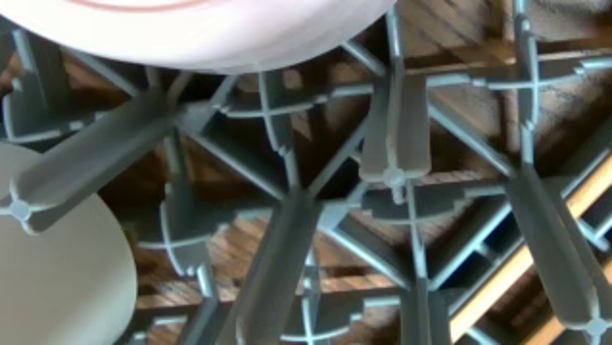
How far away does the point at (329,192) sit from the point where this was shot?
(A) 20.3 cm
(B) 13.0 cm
A
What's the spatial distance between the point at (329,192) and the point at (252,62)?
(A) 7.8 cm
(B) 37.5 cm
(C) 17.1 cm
A
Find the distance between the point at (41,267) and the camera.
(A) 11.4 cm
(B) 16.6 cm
B
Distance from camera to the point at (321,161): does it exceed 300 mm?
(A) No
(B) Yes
A
